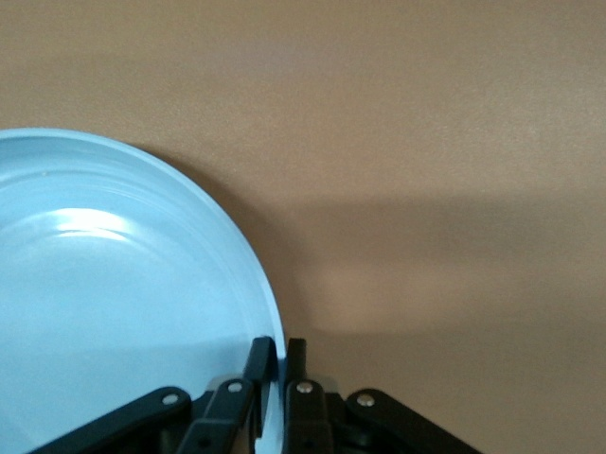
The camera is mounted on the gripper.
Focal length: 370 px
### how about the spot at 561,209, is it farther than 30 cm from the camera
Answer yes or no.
No.

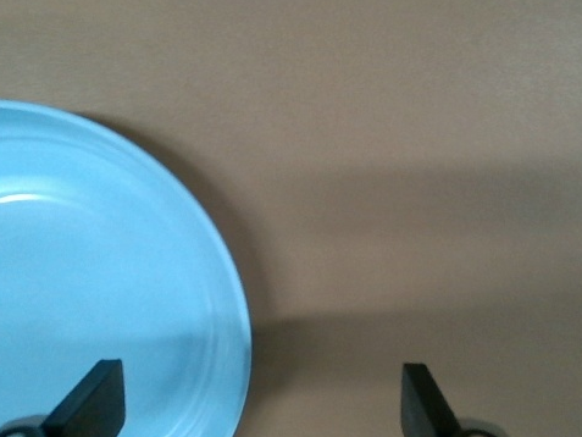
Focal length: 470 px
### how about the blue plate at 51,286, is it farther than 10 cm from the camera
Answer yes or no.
Yes.

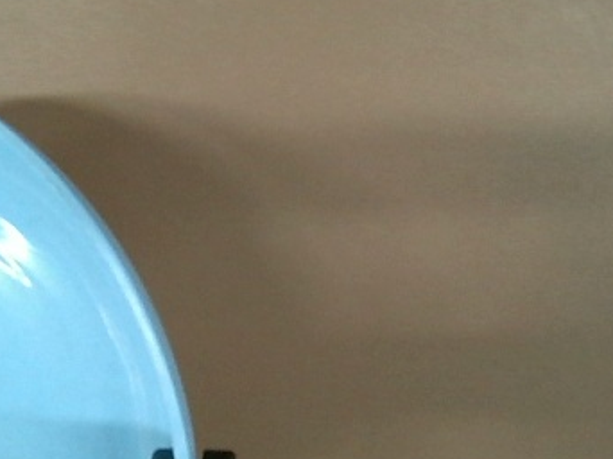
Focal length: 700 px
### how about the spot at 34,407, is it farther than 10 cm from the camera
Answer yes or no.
Yes.

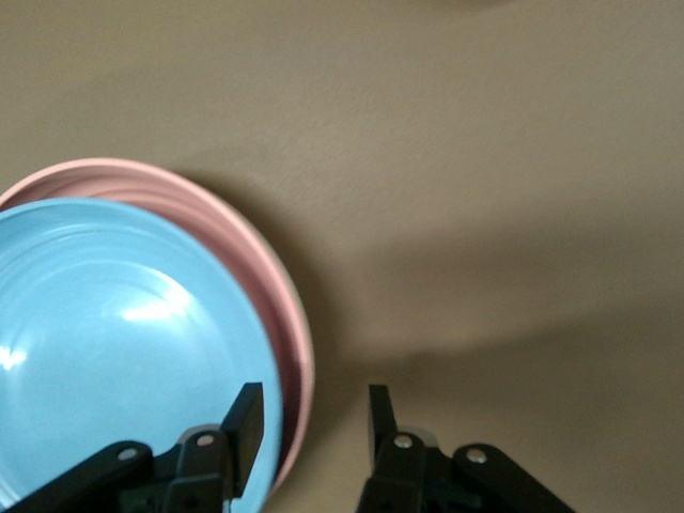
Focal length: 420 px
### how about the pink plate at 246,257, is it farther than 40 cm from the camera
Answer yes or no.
No.

